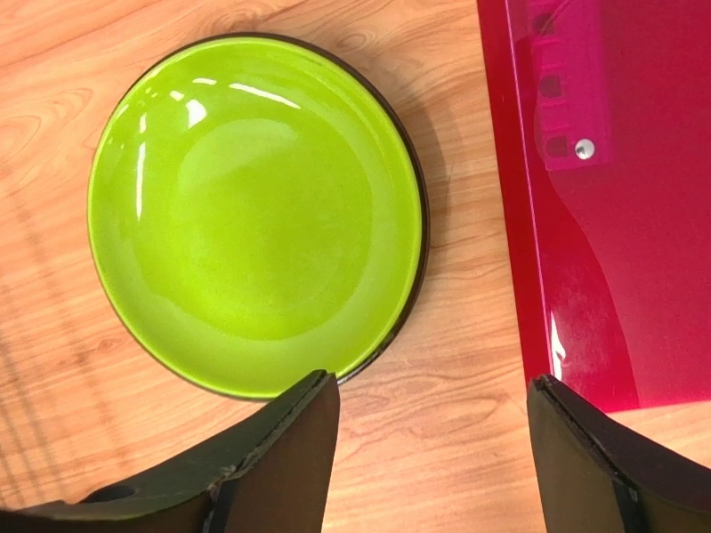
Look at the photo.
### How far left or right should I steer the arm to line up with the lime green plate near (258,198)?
3 in left

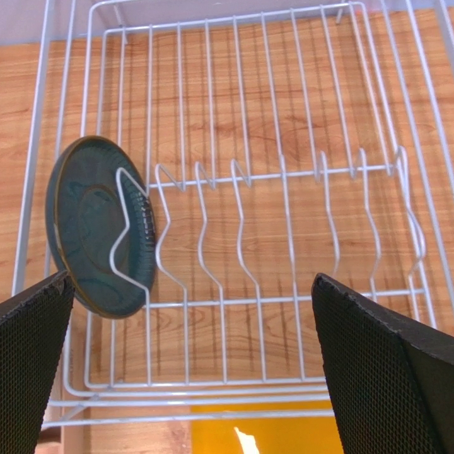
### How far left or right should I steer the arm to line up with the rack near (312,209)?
4 in right

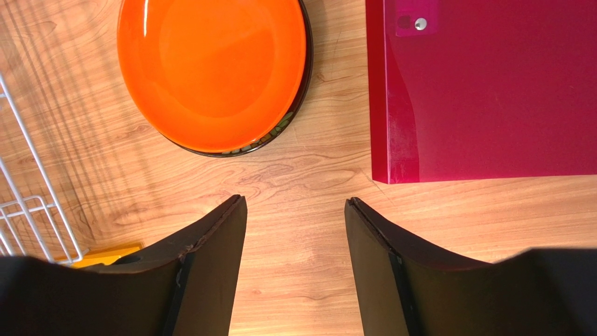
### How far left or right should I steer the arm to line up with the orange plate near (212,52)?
3 in left

